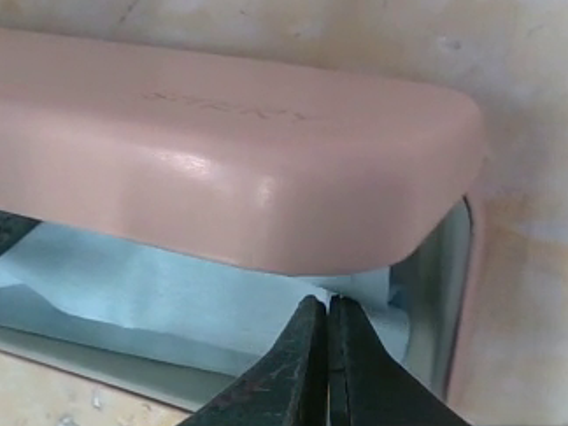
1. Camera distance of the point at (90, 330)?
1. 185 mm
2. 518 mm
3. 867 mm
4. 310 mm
1. 185 mm
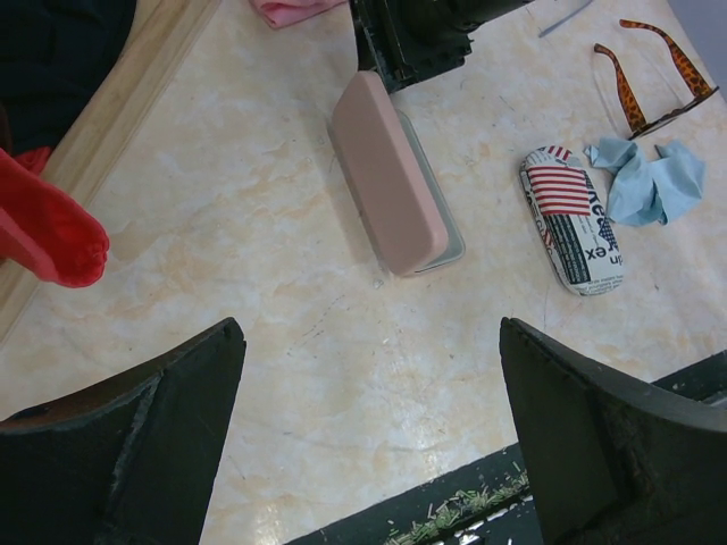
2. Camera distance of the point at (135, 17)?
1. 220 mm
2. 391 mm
2. 391 mm
